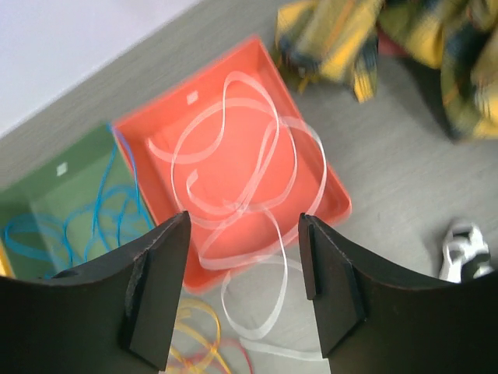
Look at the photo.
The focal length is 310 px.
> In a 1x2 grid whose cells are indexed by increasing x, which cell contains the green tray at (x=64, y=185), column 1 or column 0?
column 0
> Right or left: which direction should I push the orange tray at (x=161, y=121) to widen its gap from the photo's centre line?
left
